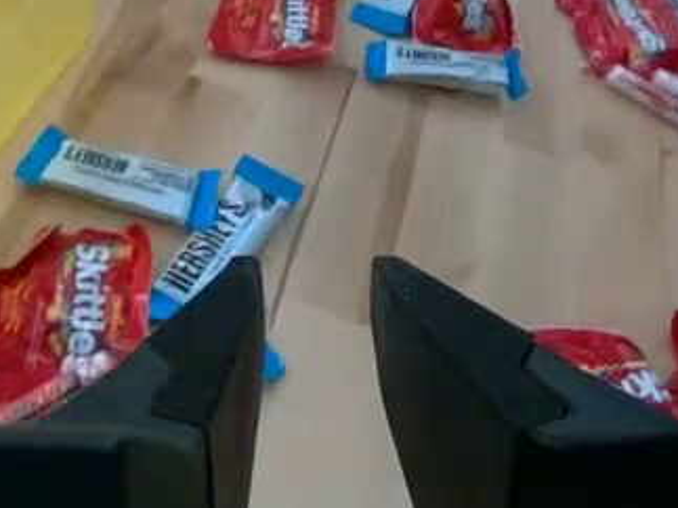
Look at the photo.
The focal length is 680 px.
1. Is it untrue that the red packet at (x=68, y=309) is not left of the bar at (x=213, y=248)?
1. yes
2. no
1
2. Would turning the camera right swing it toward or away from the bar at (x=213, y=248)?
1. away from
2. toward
1
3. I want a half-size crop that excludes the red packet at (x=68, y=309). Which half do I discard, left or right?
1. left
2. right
1
